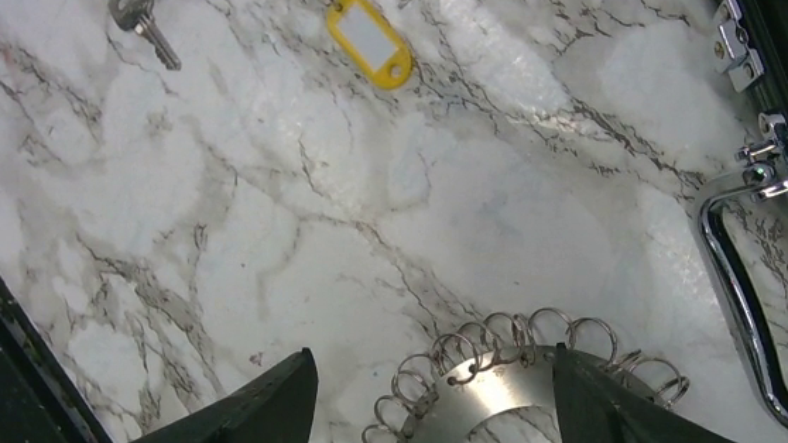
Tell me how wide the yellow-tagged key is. 2.2 centimetres
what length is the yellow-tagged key 4.9 centimetres
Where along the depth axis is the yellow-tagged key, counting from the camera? 24.7 centimetres
